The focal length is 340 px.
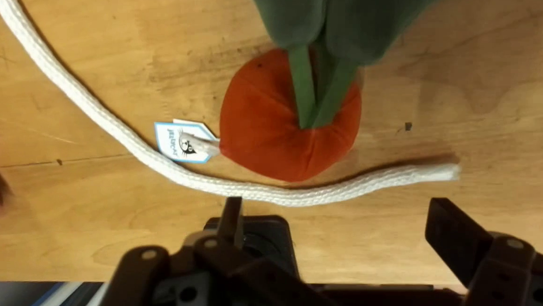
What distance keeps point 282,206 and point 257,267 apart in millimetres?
201

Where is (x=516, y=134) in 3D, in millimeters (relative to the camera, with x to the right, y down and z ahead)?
(161, -12, 227)

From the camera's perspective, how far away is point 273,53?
0.192 metres

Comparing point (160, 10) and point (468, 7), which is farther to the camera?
point (160, 10)

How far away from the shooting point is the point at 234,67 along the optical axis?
241mm

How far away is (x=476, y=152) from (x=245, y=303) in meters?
0.212

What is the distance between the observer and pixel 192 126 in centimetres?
27.0

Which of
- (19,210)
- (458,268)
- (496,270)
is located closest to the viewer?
(496,270)

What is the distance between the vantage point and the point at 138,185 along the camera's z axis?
0.313 meters

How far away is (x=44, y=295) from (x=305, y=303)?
1067 mm

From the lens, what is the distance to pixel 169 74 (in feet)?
0.831

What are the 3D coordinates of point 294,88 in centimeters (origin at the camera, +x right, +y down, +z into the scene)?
(1.1, -3.2, 17.0)

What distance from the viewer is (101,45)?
253mm

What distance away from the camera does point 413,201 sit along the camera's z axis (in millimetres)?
266

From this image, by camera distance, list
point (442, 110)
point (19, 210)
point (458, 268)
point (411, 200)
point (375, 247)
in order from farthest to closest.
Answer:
point (19, 210), point (375, 247), point (411, 200), point (442, 110), point (458, 268)

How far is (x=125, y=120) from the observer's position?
28.0cm

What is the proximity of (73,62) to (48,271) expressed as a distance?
0.915 ft

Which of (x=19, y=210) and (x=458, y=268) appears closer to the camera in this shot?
(x=458, y=268)

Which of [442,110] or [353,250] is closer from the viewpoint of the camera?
[442,110]

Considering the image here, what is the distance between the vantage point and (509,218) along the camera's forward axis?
0.257m

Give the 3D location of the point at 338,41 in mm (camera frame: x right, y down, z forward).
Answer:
(31, -51, 159)

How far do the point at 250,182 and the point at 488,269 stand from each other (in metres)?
0.208
